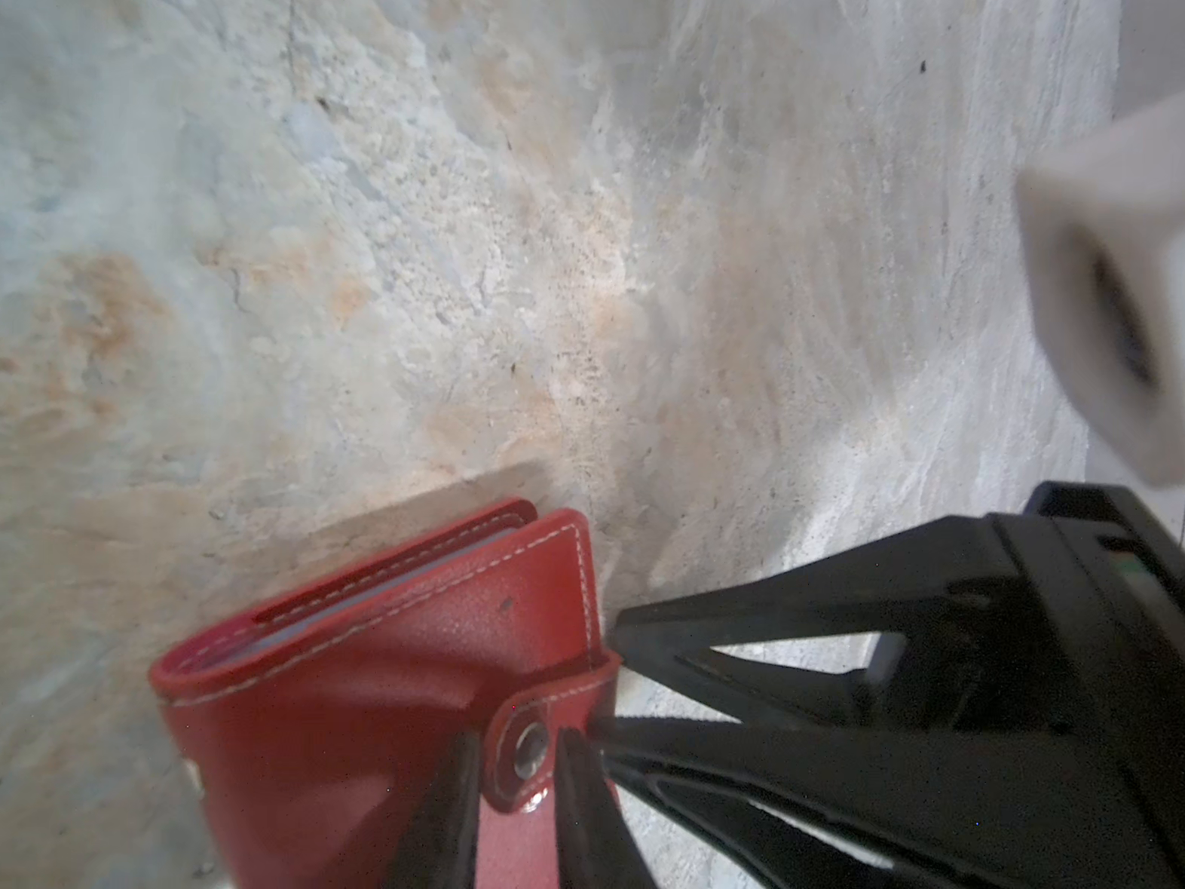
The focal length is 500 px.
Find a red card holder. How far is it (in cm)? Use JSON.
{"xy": [319, 698], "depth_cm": 8.0}
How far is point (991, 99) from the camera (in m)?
0.230
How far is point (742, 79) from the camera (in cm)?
13.8
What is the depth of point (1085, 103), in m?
0.304
